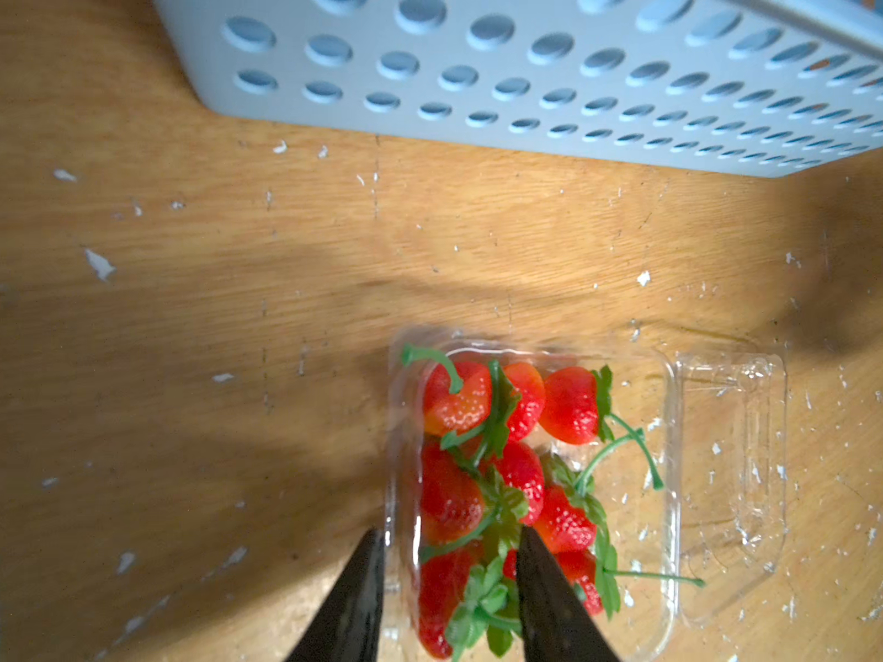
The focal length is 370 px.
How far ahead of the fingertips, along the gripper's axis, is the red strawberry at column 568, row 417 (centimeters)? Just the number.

3.7

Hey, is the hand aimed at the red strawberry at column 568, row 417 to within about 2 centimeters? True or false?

False

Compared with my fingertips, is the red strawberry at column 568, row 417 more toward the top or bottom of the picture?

Top

